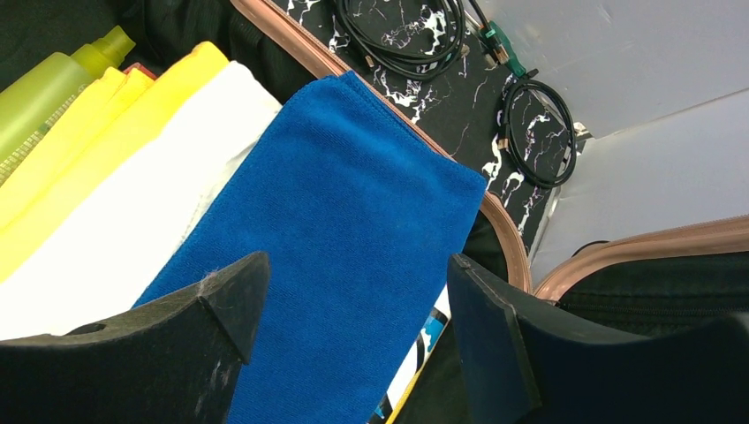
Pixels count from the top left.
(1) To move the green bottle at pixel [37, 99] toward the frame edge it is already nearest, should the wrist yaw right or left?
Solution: Right
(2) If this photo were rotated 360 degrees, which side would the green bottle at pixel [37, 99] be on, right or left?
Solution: Left
